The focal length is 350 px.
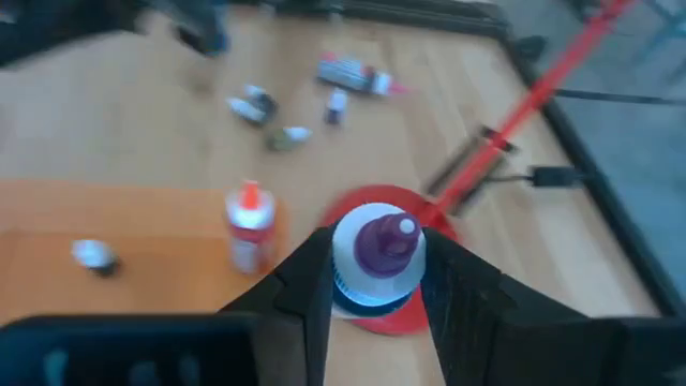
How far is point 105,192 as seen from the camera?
1.056 feet

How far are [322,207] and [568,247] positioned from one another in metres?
0.29

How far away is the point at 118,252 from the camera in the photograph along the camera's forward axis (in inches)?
11.61

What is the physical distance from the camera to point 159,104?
0.39 meters

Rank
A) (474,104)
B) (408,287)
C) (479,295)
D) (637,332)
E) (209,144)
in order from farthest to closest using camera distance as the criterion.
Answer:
(474,104), (209,144), (408,287), (479,295), (637,332)

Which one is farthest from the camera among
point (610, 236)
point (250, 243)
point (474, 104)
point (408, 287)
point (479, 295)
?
point (474, 104)

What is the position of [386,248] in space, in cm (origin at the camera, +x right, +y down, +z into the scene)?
(1.1, 1.4, 9.0)

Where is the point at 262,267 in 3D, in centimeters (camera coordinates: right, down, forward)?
(-7.1, 6.5, 30.6)

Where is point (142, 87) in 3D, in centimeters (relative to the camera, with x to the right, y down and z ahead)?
(-23.4, -12.3, 40.1)

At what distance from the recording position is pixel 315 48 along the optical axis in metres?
0.51

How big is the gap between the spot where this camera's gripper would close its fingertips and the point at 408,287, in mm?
17

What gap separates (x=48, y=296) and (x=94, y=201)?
88 millimetres

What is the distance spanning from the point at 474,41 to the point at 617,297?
461mm

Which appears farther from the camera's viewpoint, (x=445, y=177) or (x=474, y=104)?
(x=474, y=104)

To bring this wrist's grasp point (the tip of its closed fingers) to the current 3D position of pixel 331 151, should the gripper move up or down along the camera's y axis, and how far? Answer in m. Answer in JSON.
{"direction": "up", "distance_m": 0.067}

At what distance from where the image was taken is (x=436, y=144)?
45.1 centimetres

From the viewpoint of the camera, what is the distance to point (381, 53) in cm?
53.9

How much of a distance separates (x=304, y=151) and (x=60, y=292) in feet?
0.83

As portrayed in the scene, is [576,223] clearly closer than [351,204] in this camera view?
No

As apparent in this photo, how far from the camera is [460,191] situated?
0.888ft

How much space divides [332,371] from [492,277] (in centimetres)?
24.6

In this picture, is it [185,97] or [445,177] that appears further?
[185,97]

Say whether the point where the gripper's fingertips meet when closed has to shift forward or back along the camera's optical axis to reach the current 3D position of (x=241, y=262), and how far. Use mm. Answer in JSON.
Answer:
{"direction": "forward", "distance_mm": 180}

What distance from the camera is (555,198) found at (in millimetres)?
441

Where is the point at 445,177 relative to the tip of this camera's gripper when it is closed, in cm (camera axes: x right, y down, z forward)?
(7.0, -3.1, 16.4)

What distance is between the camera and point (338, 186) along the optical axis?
1.253 ft

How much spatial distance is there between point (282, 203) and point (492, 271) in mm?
295
